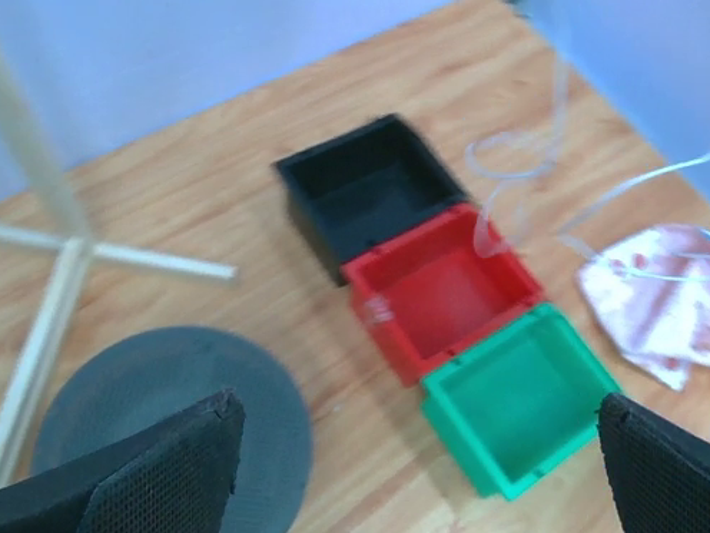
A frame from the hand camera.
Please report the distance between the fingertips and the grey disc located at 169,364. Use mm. 390mm
